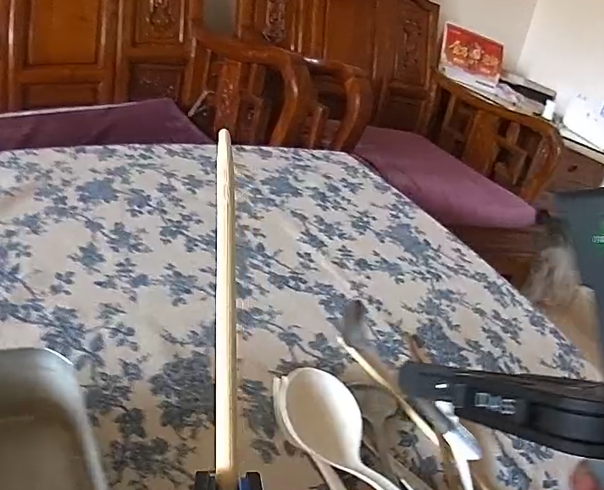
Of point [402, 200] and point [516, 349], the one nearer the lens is point [516, 349].
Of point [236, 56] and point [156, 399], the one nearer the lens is point [156, 399].
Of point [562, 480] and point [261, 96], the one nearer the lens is point [562, 480].
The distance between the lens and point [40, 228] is 17.7 inches.
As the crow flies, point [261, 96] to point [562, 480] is 33.2 inches.
